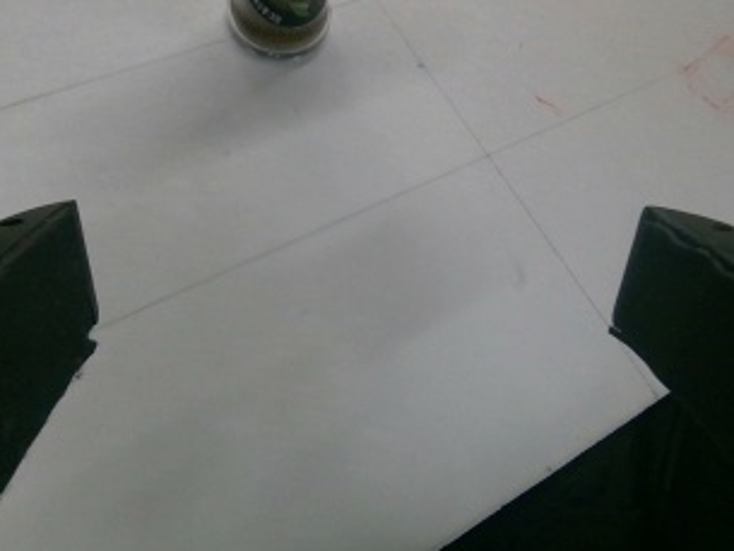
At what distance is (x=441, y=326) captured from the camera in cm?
18.3

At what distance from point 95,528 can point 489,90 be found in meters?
0.214

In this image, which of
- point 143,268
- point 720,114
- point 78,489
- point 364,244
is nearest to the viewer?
point 78,489

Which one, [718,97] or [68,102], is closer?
[68,102]

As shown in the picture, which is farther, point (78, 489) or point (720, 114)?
point (720, 114)

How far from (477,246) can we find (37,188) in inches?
6.17

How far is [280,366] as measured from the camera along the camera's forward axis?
16.5 centimetres

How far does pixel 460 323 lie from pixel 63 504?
0.134 meters

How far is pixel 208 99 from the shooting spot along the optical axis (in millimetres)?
196

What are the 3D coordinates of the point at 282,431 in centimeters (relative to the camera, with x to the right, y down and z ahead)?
(-2.6, 4.8, 15.9)

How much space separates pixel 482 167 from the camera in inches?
8.30

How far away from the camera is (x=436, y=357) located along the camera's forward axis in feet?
0.585

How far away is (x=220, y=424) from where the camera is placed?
155mm

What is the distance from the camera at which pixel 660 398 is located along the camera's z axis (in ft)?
0.626

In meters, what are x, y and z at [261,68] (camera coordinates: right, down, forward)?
(-0.043, -0.083, 0.206)

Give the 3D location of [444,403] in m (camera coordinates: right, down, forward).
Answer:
(0.025, 0.042, 0.173)

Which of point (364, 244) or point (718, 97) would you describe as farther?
point (718, 97)

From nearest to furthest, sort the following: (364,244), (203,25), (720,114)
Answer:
(364,244), (203,25), (720,114)

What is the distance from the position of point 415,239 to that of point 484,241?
1.06 inches

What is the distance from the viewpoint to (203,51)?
203 millimetres

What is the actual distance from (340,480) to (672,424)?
0.379ft

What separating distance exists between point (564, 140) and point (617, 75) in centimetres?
5.0

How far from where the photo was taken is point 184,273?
16.9 cm
